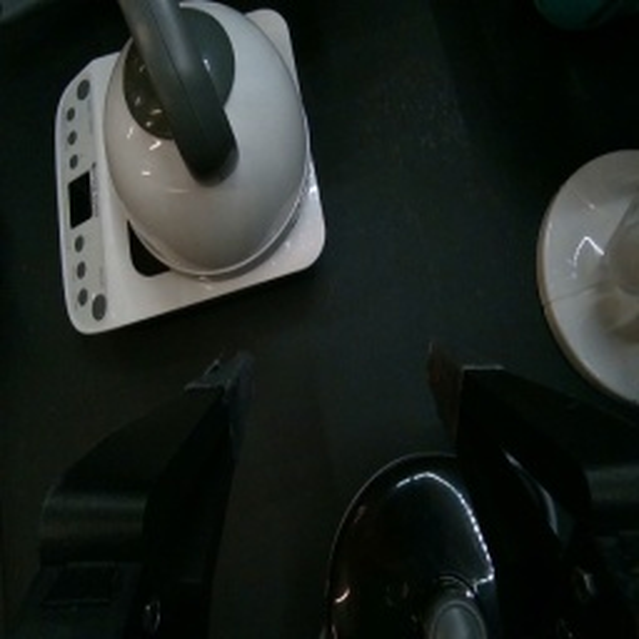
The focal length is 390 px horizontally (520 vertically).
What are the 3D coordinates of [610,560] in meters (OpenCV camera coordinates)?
(0.051, 0.032, 0.068)

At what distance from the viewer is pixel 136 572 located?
2.74 inches

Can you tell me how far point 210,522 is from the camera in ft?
0.355

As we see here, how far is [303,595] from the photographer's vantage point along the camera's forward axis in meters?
0.211

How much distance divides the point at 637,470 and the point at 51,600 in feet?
0.349

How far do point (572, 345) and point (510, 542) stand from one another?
0.159m

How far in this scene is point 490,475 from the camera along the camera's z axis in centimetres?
11.3

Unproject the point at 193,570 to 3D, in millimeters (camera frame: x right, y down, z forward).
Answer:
(-33, 49, 101)

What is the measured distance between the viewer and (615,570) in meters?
0.067

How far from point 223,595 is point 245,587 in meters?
0.013

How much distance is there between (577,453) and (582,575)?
17 millimetres

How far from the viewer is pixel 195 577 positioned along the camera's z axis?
100 millimetres

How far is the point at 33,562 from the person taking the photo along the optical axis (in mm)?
221

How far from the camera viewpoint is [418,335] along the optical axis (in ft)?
0.769

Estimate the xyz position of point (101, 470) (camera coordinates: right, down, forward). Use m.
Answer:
(-0.043, 0.022, 0.077)

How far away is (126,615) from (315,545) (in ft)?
0.538

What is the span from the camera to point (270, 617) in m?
0.210
